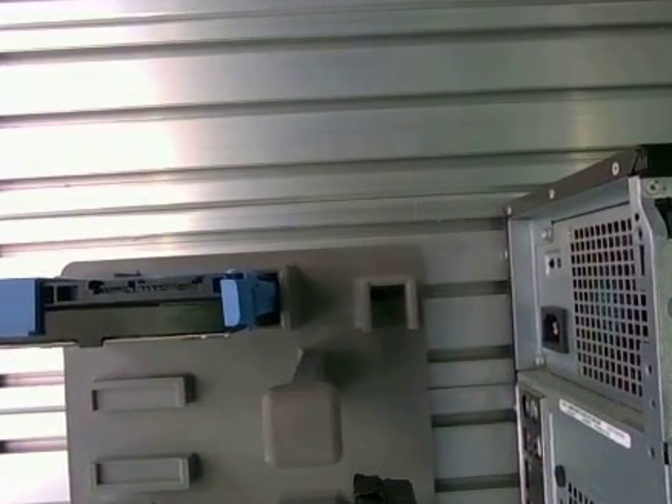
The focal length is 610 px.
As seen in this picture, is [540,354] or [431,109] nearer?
[540,354]

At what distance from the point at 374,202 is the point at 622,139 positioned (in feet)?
0.532

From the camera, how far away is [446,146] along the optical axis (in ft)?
1.244

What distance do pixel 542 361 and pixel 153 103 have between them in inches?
11.12

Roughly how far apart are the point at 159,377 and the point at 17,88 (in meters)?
0.200

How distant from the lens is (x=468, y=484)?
369 mm

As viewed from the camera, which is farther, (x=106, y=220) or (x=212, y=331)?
(x=106, y=220)

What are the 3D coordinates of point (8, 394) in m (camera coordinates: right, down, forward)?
(-0.200, 0.087, 0.370)

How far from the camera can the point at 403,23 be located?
38.3cm

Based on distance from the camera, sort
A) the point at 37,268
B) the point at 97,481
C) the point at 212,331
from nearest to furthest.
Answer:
the point at 212,331
the point at 97,481
the point at 37,268

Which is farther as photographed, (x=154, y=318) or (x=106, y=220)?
(x=106, y=220)

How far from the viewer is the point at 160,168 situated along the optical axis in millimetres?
378

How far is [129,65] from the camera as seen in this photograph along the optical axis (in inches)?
15.00

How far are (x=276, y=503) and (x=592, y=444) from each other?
192 mm

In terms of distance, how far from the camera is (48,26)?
38.2 cm

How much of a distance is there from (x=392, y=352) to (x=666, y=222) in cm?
19.3

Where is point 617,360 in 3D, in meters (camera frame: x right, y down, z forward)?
(0.122, 0.047, 0.260)

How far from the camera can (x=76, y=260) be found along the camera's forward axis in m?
0.375

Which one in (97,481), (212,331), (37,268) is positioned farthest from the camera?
(37,268)

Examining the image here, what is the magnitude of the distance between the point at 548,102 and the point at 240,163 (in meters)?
0.197

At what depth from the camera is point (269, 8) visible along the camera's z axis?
38.3cm

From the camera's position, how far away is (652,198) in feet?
0.685

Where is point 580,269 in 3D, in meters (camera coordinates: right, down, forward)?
(0.123, 0.009, 0.302)
